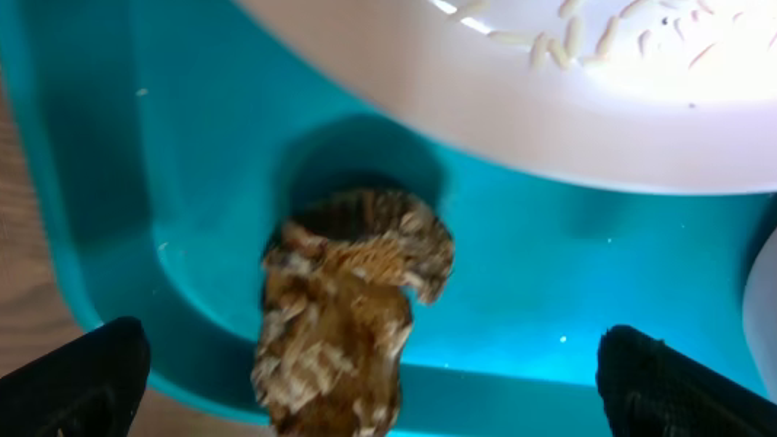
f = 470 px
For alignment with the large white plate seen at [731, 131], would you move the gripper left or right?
With the gripper as reference, the large white plate seen at [731, 131] sits to the right.
